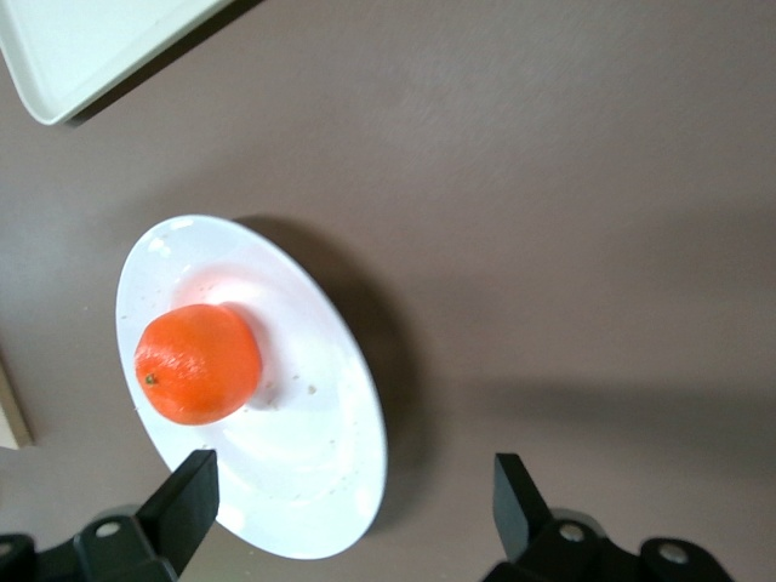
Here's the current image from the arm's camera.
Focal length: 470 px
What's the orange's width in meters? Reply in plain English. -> 0.069 m, roughly.
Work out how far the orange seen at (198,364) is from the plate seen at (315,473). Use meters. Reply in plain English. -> roughly 0.100 m
